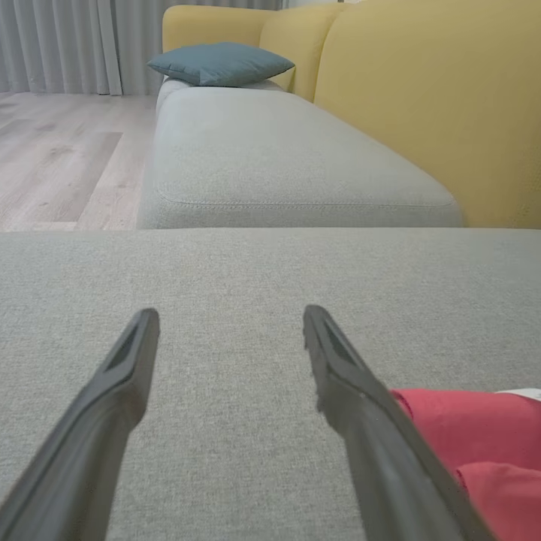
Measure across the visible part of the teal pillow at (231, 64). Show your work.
True span ≈ 65.2 cm
Edge pixels: (148, 64), (293, 64)
Span in the image = 293 - 148 = 145 px
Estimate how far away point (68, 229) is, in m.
1.170
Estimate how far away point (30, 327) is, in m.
0.257
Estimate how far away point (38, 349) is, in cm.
24.0
